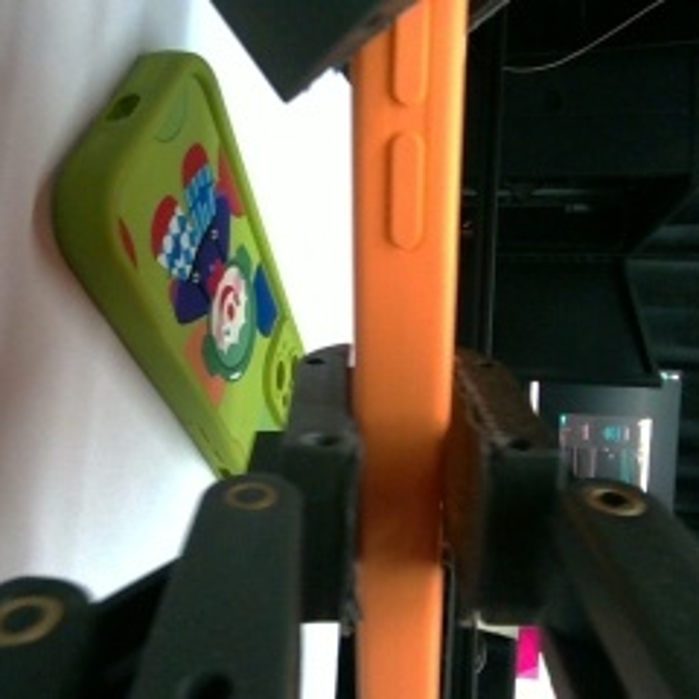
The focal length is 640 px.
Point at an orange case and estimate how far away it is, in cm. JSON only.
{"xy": [412, 62], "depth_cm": 6.9}
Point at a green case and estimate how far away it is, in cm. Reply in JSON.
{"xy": [161, 240], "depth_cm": 16.1}
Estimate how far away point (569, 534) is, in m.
0.07
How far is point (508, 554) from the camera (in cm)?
7.5
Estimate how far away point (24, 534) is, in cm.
13.3
